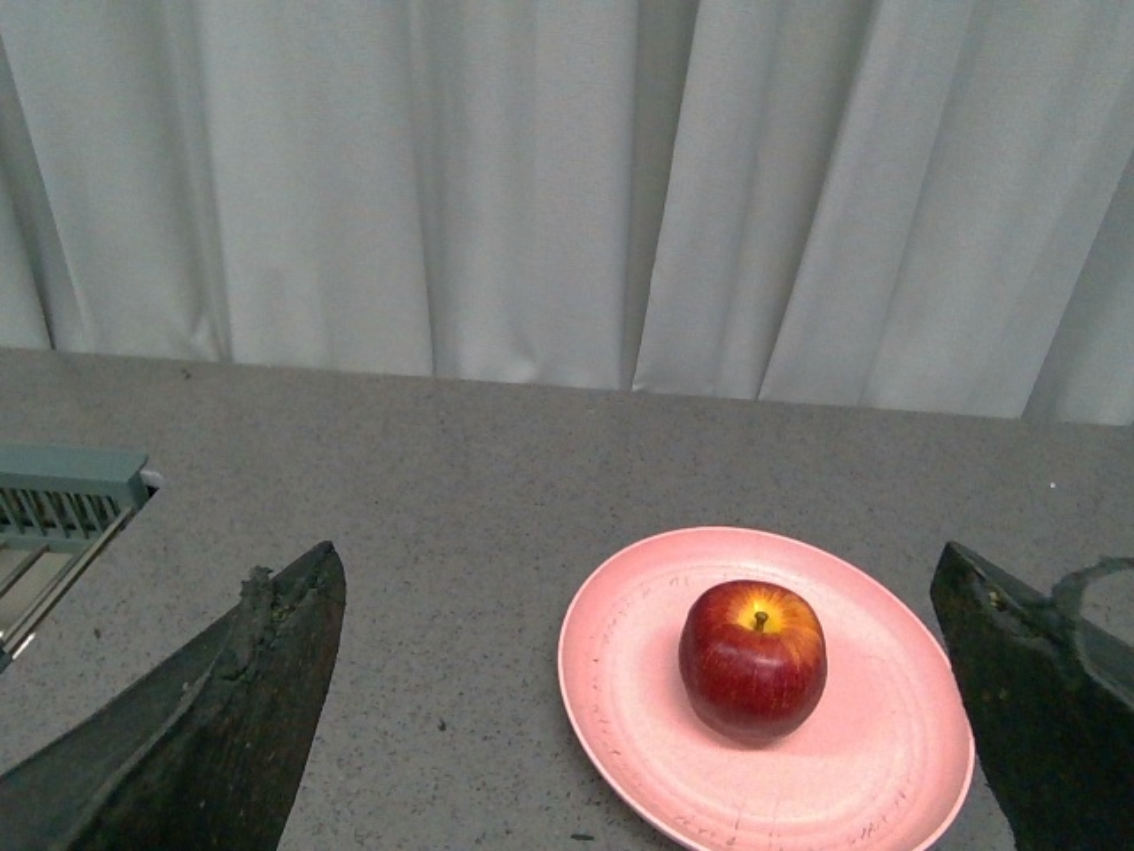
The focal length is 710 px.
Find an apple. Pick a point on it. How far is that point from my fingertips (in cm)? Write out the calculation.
Where the fingertips would meet: pixel (637, 564), depth ≈ 10.2 cm
Apple: pixel (753, 662), depth ≈ 35.0 cm
Ahead = object depth - fingertip depth = 35.0 - 10.2 = 24.8 cm
Right of the fingertips ≈ 8.3 cm
Down from the fingertips ≈ 9.4 cm
Total distance = √(ahead² + right² + down²) = √(24.8² + 8.3² + 9.4²) = 27.8 cm
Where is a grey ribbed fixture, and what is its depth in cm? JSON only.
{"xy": [54, 522], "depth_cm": 57.9}
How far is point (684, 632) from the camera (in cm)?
38.6
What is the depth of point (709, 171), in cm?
58.3
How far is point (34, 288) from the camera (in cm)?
70.0
